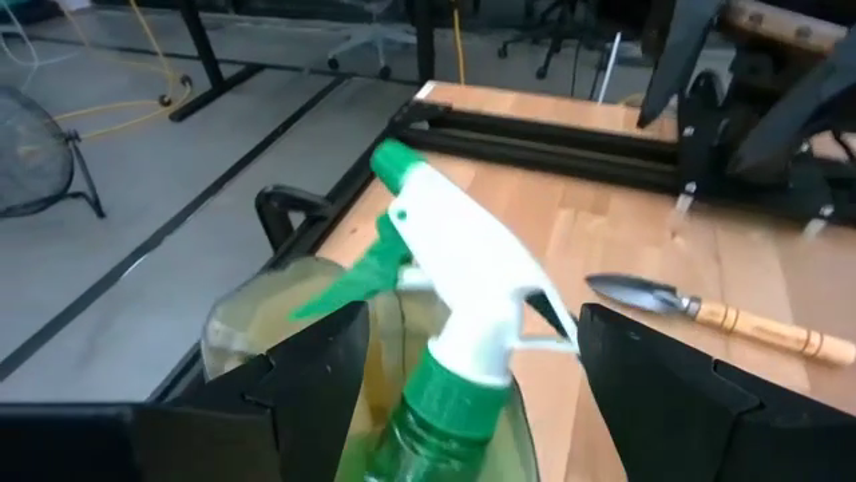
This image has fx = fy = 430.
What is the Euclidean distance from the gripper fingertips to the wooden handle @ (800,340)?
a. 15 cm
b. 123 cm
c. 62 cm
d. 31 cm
d

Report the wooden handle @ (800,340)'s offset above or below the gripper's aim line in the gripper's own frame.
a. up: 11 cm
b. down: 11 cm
b

